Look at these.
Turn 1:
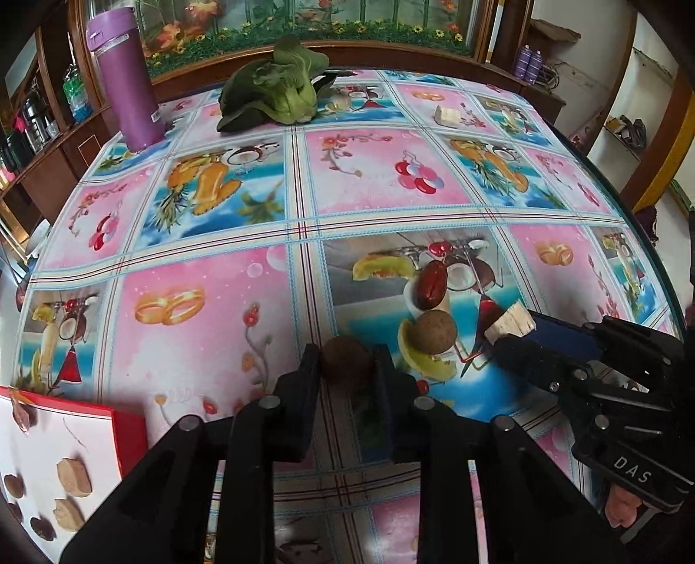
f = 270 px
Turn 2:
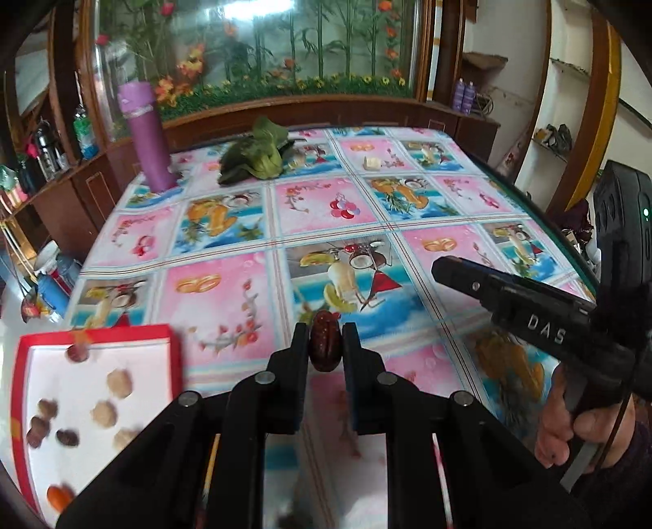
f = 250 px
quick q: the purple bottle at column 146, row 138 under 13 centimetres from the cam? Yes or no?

no

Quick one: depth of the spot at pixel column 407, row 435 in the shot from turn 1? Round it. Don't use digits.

seven centimetres

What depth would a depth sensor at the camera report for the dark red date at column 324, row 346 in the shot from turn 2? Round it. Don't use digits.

eleven centimetres

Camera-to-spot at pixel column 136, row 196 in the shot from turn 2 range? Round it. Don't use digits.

thirty-seven centimetres

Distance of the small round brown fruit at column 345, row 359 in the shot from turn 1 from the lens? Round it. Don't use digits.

eleven centimetres

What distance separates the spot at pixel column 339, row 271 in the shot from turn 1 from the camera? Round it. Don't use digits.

fifteen centimetres

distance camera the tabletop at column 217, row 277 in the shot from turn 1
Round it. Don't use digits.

fifteen centimetres

